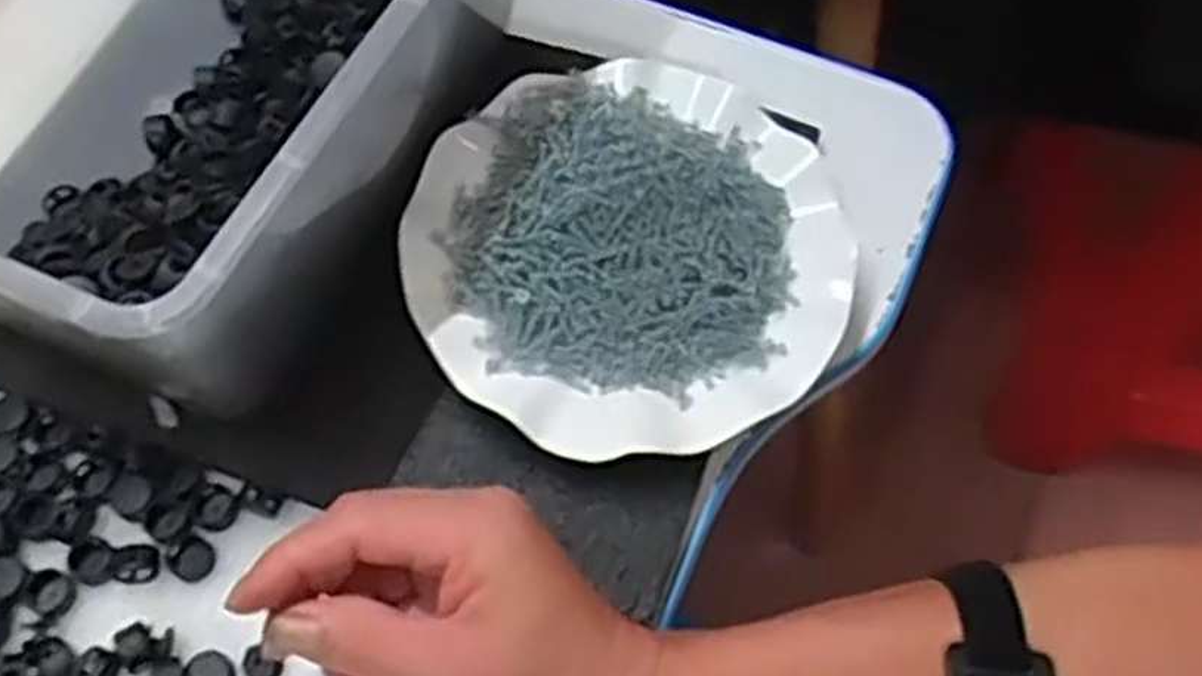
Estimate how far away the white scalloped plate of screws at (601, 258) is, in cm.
49.5
